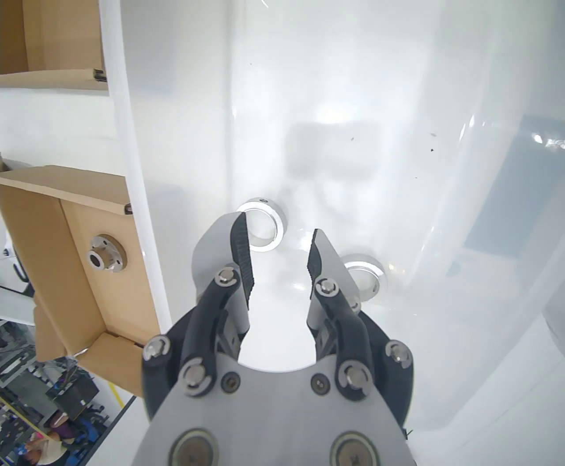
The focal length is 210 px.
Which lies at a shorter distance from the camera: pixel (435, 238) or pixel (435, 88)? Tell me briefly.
pixel (435, 88)
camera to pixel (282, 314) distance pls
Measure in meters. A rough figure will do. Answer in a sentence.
The camera is 0.24 m from pixel (282, 314).
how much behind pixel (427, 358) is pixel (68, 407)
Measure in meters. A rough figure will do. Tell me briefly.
2.04 m.
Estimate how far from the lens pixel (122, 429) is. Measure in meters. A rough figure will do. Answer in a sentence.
The depth is 0.58 m.
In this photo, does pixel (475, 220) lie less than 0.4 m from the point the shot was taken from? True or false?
true
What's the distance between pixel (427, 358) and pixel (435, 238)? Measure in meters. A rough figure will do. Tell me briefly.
Close to 0.15 m.
